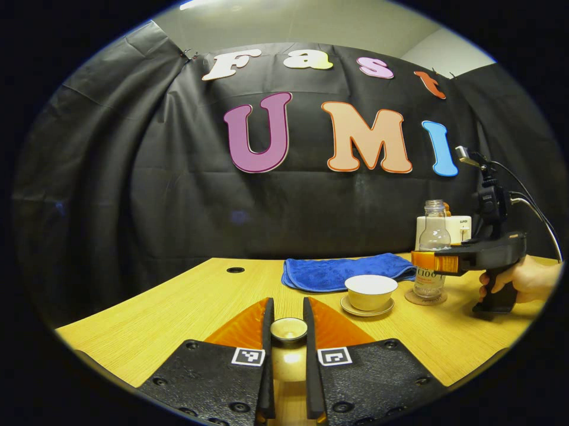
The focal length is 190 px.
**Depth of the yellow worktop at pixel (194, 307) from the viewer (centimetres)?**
26.6

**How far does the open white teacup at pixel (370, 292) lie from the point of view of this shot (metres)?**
0.228

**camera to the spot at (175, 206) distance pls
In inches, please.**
23.9

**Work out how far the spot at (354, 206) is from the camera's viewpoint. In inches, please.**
23.8

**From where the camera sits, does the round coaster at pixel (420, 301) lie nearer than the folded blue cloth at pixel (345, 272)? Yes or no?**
yes

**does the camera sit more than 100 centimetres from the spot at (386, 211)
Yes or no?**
no

